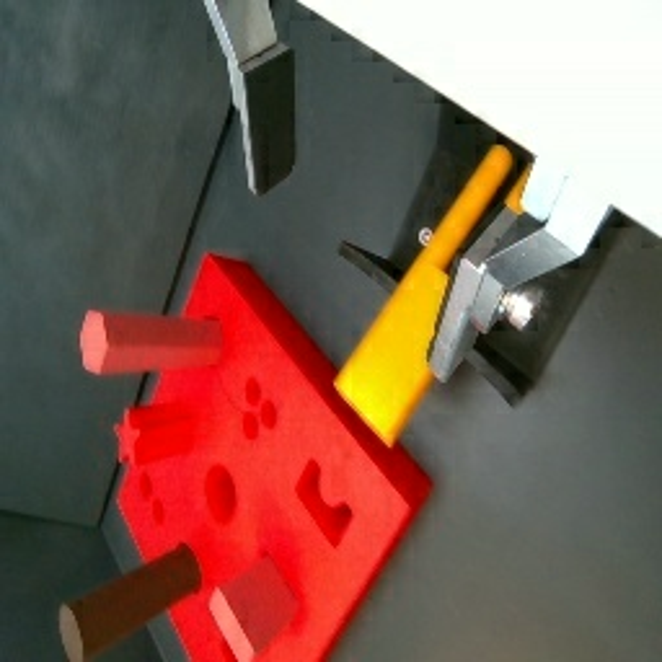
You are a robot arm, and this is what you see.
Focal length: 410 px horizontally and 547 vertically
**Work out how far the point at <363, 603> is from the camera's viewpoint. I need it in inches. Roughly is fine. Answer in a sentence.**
The point at <363, 603> lies at roughly 13 inches from the camera.

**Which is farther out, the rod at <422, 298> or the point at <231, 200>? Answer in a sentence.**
Looking at the rod at <422, 298> and the point at <231, 200>, the one further back is the point at <231, 200>.

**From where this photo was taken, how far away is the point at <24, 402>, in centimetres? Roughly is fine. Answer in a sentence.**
The camera sees the point at <24, 402> at a depth of 45 centimetres.

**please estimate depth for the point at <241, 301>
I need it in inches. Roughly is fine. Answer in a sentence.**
Measured from the camera, the point at <241, 301> is 13 inches away.

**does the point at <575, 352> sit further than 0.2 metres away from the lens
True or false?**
True

